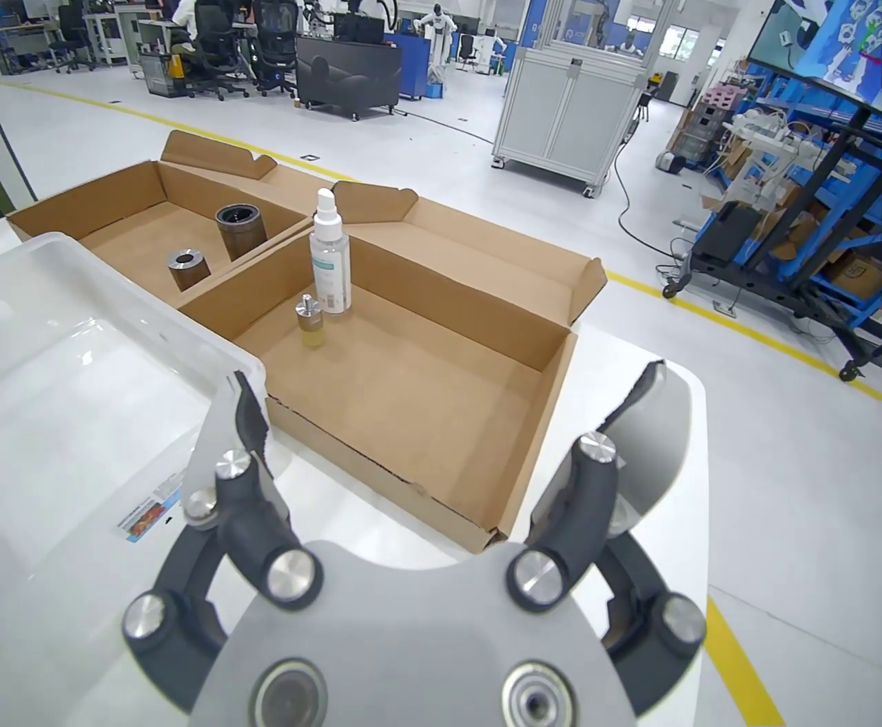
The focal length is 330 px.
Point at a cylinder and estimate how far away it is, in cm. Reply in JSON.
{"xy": [242, 230], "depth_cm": 38.5}
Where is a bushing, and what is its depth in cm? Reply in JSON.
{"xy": [187, 267], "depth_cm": 35.0}
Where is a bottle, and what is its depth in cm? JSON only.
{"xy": [327, 259], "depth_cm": 33.7}
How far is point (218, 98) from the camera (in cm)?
354.3
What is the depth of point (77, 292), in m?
0.33
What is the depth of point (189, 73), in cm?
345.2
